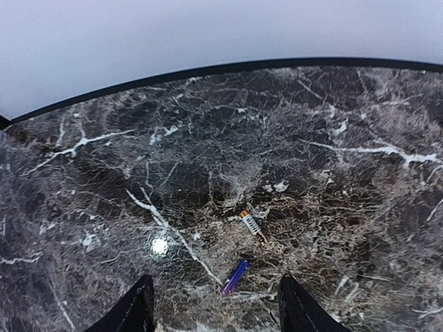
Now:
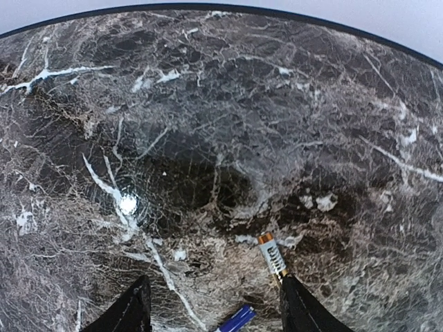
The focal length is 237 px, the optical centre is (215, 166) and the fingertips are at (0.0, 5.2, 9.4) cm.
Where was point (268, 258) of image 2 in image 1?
[248, 226]
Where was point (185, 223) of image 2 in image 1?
[196, 216]
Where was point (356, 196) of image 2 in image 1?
[302, 178]
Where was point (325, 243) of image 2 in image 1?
[286, 212]
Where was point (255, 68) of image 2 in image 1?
[223, 113]
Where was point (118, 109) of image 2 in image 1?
[143, 157]
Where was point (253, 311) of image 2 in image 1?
[248, 264]
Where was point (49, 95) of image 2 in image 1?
[92, 155]
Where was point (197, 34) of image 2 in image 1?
[183, 98]
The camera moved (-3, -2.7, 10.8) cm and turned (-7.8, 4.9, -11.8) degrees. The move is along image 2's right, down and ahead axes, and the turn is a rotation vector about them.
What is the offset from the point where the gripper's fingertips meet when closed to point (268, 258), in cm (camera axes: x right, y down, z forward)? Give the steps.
In image 1: (248, 226)
Lens distortion: small
Without the rotation = (248, 226) rotated by (7.8, -4.9, 11.8) degrees = (218, 196)
Shift in y = 196 − 258 = -62 px
Pixels from centre = 196 − 166 = 30 px
Depth = (focal length × move down − pixels from centre × move ahead) ÷ shift = (237 × (-2.7) − 30 × 10.8) ÷ (-62) = (-639.9 − 324) ÷ (-62) = -963.9 ÷ (-62) = 15.5 cm
Right of the camera ≈ 3.7 cm
Down from the camera ≈ 6.4 cm
From the fingertips = (right, down, depth) − fingertips = (3.7, 6.4, 15.5) − (0.0, 5.2, 9.4) = (3.7, 1.2, 6.1) cm
If I closed now, would that point be between the fingertips? no
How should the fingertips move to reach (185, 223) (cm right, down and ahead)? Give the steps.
In image 1: (196, 216)
Lens distortion: small
Without the rotation = (196, 216) rotated by (7.8, -4.9, 11.8) degrees = (170, 177)
Shift in y = 177 − 223 = -46 px
Pixels from centre = 177 − 166 = 11 px
Depth = (focal length × move down − pixels from centre × move ahead) ÷ shift = (237 × (-2.7) − 11 × 10.8) ÷ (-46) = (-639.9 − 118.8) ÷ (-46) = -758.7 ÷ (-46) = 16.5 cm
Right of the camera = (x − centre x) × depth ÷ focal length = (185 − 215) × 16.5 ÷ 237 = -2.1 cm
Down from the camera = (y − centre y) × depth ÷ focal length = (223 − 166) × 16.5 ÷ 237 = 4.0 cm
From the fingertips = (right, down, depth) − fingertips = (-2.1, 4.0, 16.5) − (0.0, 5.2, 9.4) = (-2.1, -1.2, 7.1) cm
If I closed now, would that point be between the fingertips? no
